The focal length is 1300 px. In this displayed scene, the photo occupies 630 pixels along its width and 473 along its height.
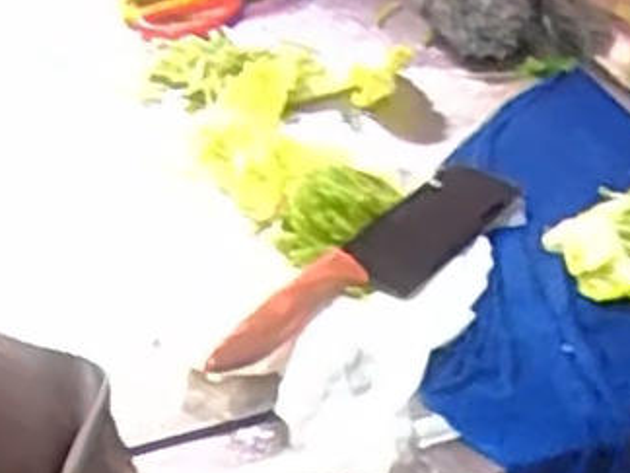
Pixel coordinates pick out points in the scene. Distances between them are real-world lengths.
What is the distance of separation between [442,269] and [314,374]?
114mm

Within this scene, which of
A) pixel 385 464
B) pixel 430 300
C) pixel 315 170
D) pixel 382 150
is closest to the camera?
pixel 385 464

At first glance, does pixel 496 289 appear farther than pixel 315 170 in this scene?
No

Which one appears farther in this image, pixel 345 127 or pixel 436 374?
pixel 345 127

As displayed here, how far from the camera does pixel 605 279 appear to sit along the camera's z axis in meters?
0.83

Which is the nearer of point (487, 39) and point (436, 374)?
point (436, 374)

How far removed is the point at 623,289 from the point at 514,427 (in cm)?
13.1

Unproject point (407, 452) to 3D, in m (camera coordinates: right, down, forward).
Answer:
(0.054, 0.126, 0.757)

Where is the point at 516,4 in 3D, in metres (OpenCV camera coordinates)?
(0.178, -0.205, 1.148)

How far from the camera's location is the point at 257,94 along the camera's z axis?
1.06 meters

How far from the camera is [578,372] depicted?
78.5 centimetres

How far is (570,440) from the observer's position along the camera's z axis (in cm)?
74.8

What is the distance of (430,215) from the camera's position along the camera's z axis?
0.90 metres

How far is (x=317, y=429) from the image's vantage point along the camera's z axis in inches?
30.20

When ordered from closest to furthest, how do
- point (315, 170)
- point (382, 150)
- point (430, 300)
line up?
1. point (430, 300)
2. point (315, 170)
3. point (382, 150)

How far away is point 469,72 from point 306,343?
1.322 ft

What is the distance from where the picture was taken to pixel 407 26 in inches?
46.04

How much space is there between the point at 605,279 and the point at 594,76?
29.1 centimetres

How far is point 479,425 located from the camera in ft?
2.50

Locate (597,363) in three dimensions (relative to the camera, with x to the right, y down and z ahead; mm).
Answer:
(174, 78, 791)

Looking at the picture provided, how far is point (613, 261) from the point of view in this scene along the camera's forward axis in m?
0.84

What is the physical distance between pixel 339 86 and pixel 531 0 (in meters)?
0.20

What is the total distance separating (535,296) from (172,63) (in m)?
0.46
